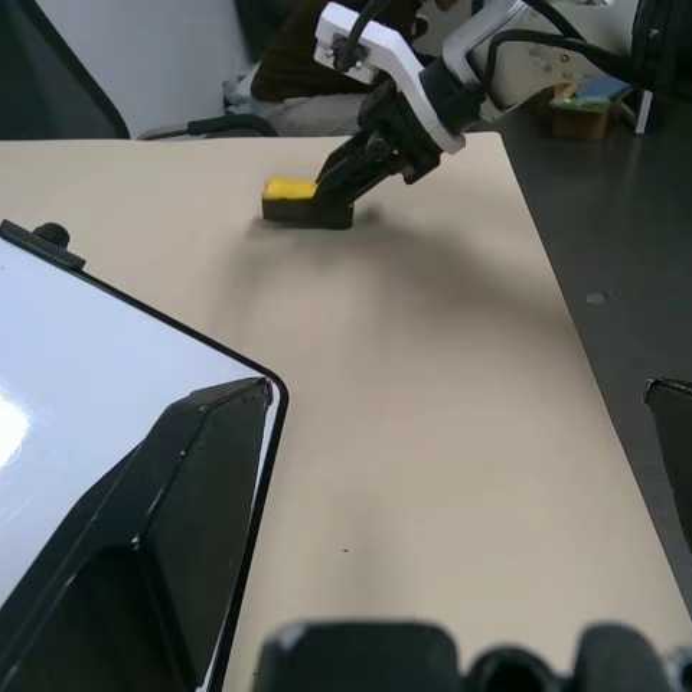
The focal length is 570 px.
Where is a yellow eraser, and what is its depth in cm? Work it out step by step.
Position in the image: (280, 188)
Edge pixels: (264, 187), (315, 190)
Span in pixels = √((315 - 264)² + (190 - 187)²) = 51 px
Real span ≈ 3.8 cm
Distance = focal length · real span / span in pixels = 570 · 3.8 / 51 = 42.5 cm
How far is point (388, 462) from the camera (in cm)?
25.1
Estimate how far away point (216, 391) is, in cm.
8.9
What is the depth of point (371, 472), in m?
0.246
